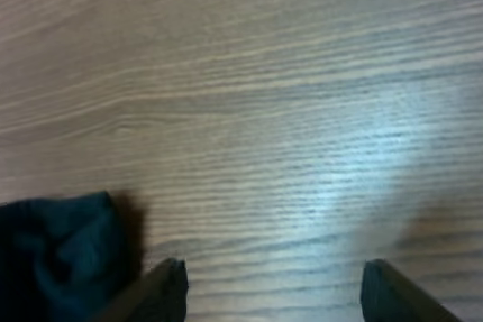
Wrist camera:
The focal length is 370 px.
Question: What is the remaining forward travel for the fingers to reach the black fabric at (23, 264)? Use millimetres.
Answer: roughly 113 millimetres

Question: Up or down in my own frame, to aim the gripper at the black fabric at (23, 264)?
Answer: down

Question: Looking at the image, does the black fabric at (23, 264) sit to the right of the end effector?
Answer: no

